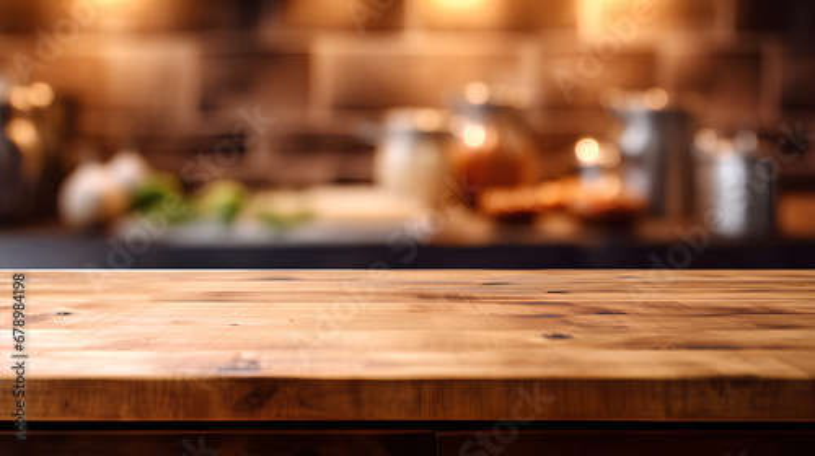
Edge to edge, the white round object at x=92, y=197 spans 7 cm.
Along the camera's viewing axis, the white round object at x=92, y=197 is 122 cm out.
